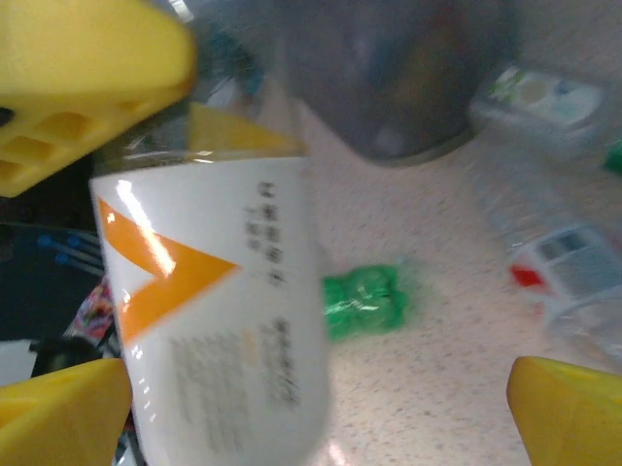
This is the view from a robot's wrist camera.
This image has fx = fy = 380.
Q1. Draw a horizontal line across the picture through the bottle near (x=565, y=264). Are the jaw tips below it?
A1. Yes.

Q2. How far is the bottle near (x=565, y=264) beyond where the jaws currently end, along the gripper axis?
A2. 13.2 centimeters.

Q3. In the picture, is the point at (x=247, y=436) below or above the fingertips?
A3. Below.

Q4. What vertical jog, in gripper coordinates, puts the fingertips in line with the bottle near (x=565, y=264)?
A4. Down by 4.5 centimeters.

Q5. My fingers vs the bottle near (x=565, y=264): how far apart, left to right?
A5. Right by 15.2 centimeters.

